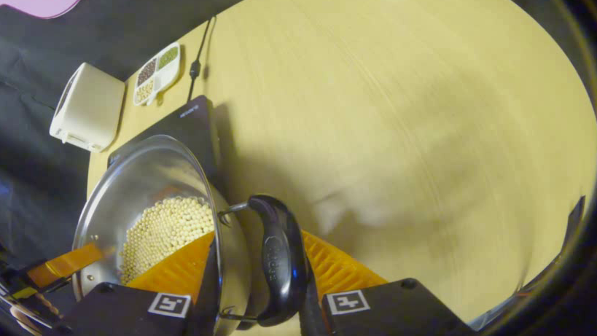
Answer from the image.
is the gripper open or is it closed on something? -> closed on a black handle
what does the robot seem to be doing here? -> moving a pot by its handle
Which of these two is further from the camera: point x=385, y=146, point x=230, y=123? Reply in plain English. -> The more distant is point x=230, y=123.
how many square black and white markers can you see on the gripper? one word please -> two
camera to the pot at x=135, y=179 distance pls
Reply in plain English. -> The pot at x=135, y=179 sits about 22.7 centimetres away.
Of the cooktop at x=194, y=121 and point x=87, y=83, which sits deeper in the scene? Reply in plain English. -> That would be point x=87, y=83.
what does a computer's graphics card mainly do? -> renders images for the display
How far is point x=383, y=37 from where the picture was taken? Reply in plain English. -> That's 28.3 centimetres.
